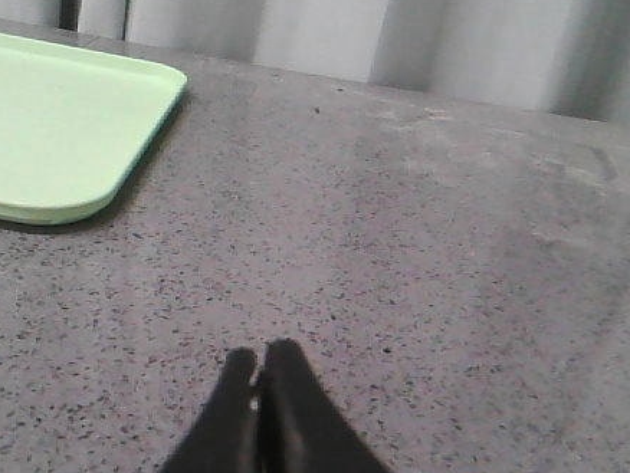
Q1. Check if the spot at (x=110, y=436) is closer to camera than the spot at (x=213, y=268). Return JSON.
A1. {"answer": true}

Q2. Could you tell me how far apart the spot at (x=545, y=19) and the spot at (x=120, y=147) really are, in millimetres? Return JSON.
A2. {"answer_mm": 416}

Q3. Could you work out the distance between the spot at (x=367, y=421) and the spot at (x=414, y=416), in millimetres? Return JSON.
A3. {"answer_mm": 18}

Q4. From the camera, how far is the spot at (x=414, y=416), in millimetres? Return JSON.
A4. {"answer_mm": 249}

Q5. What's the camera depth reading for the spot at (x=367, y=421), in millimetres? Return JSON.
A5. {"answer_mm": 242}

